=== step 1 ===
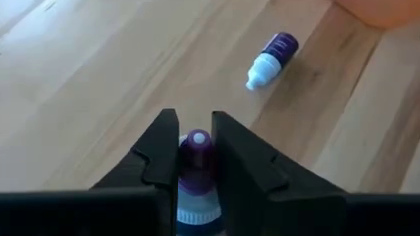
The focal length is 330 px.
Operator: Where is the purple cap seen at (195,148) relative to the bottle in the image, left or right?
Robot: Left
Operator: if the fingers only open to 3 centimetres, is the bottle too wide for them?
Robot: Nope
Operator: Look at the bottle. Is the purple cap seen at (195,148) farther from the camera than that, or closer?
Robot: Closer
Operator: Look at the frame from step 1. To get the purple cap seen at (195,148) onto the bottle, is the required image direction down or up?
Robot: Up
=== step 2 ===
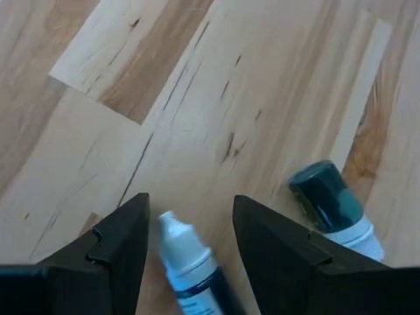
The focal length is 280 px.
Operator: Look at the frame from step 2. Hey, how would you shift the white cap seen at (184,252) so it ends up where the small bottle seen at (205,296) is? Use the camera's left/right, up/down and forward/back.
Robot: Right by 0.7 centimetres, down by 1.4 centimetres and back by 0.3 centimetres
